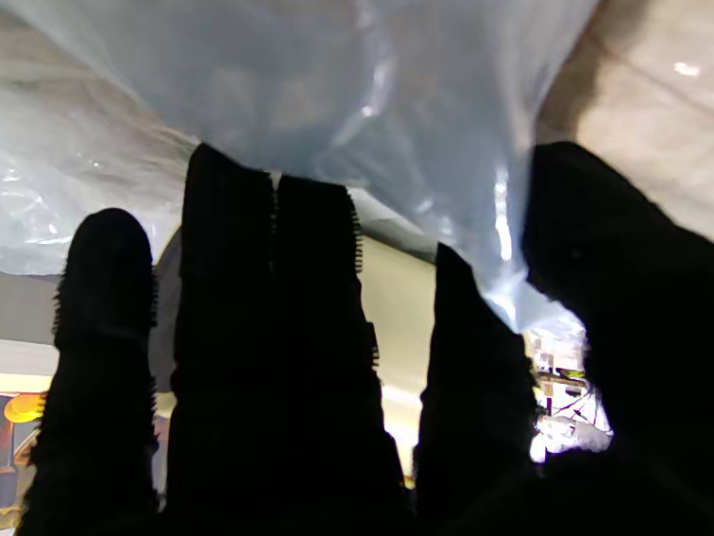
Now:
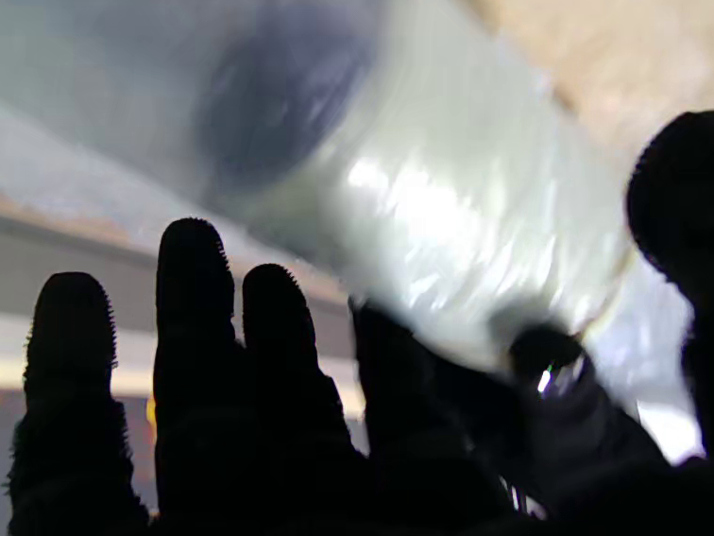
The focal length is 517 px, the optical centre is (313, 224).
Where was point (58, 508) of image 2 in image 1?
on the gripper
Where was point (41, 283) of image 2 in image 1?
out of view
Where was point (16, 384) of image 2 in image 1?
out of view
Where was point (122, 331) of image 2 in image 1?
out of view
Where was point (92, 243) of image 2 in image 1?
out of view
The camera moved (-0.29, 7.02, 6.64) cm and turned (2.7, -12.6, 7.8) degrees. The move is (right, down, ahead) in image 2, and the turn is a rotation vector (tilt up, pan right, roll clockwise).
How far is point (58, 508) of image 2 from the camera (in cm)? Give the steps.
In image 1: it moves with the camera, so can't triangulate
Depth ~ 8.1 cm
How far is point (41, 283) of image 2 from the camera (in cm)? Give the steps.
In image 1: out of view, so can't triangulate
Depth ~ 44.0 cm
